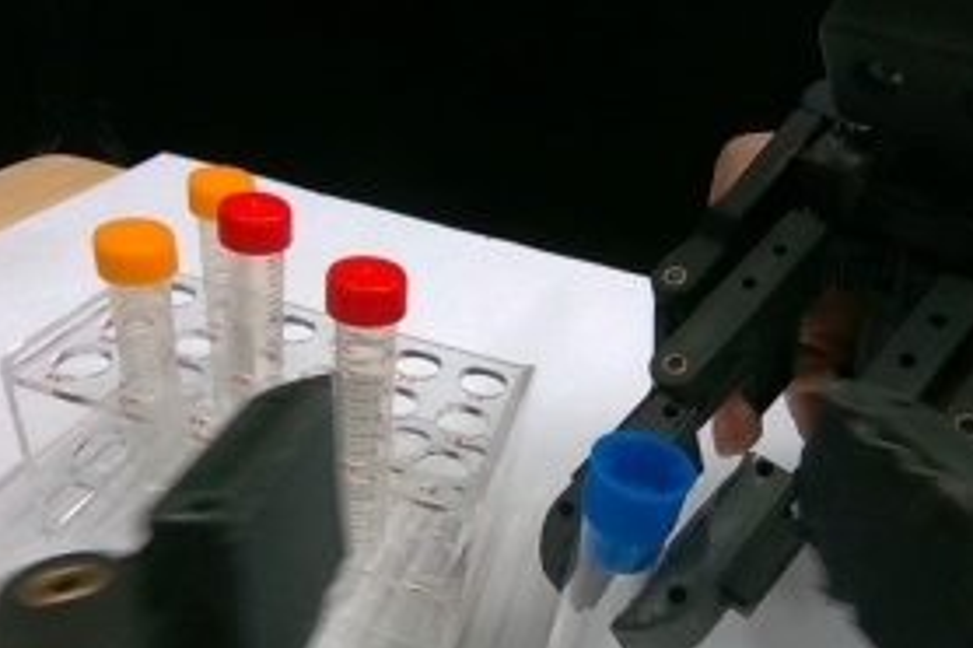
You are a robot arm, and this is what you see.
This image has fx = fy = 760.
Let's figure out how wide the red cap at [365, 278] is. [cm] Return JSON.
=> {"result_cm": 1.9}
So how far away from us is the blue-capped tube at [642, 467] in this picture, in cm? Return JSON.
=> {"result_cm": 12.0}
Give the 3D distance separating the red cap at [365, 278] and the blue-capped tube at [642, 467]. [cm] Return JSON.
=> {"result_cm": 10.2}
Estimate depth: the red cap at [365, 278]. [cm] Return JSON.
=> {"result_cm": 19.4}
